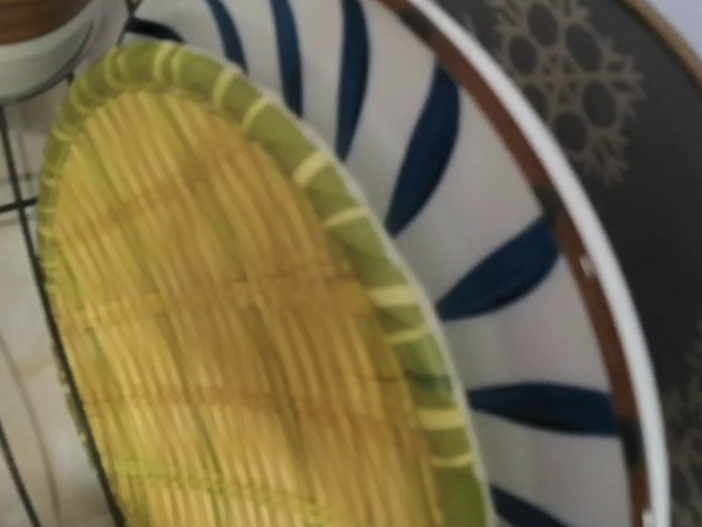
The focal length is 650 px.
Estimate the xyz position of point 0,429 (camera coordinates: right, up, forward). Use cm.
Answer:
(-12.4, -5.9, 20.9)

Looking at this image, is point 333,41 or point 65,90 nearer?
point 333,41

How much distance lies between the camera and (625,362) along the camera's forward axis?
0.074m

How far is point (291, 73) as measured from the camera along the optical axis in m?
0.123

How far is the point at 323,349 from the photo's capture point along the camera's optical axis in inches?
4.95

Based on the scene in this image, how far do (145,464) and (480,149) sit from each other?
15.9cm

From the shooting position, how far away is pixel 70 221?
0.184 m

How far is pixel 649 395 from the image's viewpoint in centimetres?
7.5

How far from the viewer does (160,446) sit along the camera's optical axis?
0.193 meters

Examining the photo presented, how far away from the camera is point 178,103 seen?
129mm

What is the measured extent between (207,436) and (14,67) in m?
0.118

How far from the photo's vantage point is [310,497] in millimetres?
146

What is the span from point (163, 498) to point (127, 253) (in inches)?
3.18

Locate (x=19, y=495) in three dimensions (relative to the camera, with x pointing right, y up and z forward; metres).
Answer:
(-0.119, -0.084, 0.211)

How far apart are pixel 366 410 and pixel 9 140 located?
17.2 centimetres

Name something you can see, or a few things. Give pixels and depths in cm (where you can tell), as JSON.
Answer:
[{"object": "blue-striped plate", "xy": [485, 230], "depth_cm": 9.4}, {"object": "brown-white cup", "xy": [17, 1], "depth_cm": 13.4}, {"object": "dark patterned plate", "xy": [663, 205]}, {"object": "woven yellow-green plate", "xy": [231, 332], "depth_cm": 15.4}]

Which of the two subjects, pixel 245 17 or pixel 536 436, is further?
pixel 245 17

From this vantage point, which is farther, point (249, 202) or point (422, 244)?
point (249, 202)
